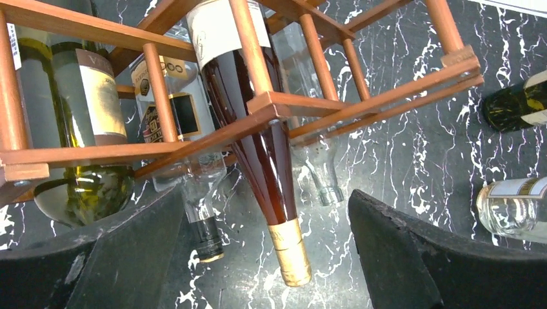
Hey, is the gold foil cap at column 295, row 278 within 3 inches of your fingertips right now?
Answer:
no
